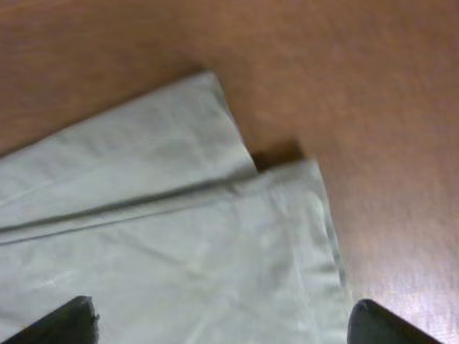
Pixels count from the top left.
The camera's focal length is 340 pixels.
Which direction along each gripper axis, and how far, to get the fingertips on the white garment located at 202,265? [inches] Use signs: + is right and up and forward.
(-0.4, -1.4, 2.8)
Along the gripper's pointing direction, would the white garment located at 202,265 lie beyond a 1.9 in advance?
Yes.
